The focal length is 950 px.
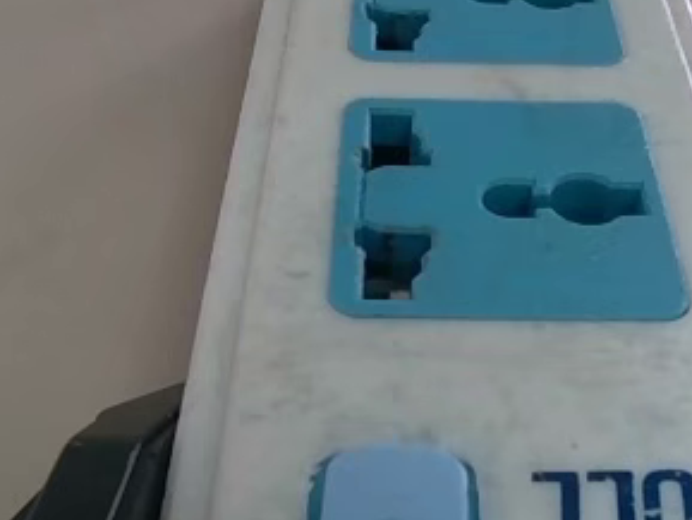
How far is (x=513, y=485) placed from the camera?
0.073 metres

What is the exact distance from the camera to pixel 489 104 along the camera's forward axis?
109 mm

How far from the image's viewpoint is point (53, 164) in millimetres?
152

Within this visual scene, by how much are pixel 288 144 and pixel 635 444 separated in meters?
0.051

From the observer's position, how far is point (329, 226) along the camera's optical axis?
96mm

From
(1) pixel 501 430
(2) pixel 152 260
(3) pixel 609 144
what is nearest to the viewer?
(1) pixel 501 430

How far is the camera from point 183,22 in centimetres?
18.0

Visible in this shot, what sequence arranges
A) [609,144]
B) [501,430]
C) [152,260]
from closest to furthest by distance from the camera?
[501,430] → [609,144] → [152,260]

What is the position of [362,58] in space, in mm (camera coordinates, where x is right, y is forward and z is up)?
(2, 118, 24)

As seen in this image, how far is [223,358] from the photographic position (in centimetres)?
8.5

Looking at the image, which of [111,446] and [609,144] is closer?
[111,446]

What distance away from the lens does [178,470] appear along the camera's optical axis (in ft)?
0.253

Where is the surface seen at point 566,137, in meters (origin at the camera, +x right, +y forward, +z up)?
(0.024, 0.104, 0.013)

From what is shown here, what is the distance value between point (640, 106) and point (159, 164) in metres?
0.076

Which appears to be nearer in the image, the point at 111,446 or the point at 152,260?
the point at 111,446

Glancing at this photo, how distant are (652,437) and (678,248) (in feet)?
0.079

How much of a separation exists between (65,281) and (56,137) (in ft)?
0.112

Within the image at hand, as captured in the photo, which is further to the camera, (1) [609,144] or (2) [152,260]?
(2) [152,260]

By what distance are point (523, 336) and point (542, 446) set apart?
0.012 m

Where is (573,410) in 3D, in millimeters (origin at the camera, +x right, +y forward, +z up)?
(19, 78, -13)

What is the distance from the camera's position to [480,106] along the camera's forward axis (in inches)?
4.31

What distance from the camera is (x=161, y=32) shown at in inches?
7.03
